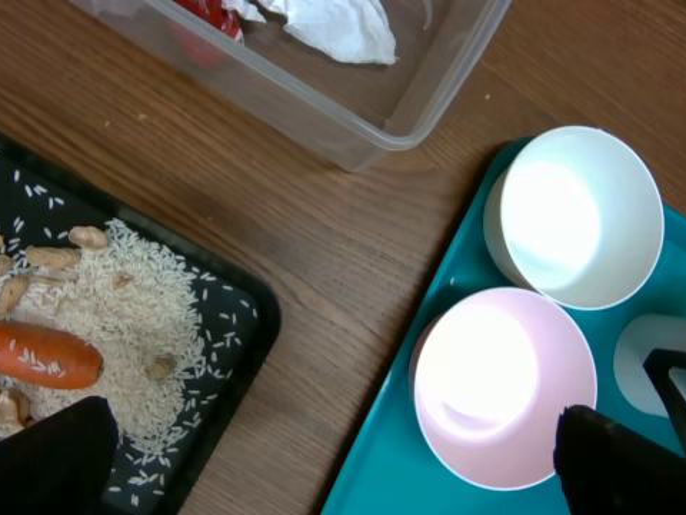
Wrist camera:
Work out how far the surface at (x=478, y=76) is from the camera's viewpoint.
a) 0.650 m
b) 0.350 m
b) 0.350 m
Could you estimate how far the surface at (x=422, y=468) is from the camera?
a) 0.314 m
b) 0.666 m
a) 0.314 m
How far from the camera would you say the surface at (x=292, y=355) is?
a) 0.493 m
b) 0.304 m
b) 0.304 m
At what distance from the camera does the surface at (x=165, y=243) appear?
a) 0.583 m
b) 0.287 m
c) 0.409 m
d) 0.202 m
b) 0.287 m
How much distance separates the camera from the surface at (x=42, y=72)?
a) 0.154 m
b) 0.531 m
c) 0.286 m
c) 0.286 m
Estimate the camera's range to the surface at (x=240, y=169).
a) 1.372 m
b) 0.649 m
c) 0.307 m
c) 0.307 m
